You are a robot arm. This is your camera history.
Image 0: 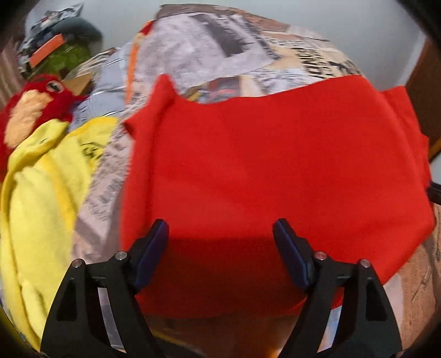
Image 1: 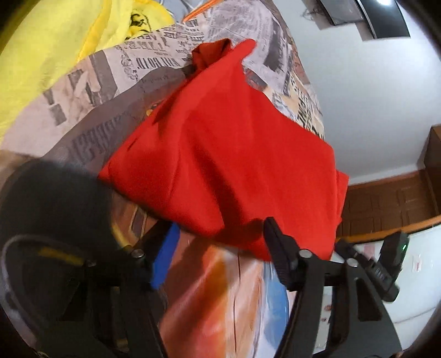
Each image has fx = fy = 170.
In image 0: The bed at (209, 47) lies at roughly 26.0 centimeters from the camera.
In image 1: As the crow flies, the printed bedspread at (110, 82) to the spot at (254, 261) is 18.6 centimeters.
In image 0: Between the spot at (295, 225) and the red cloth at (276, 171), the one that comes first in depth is the spot at (295, 225).
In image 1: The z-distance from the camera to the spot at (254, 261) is 14.0 centimeters.
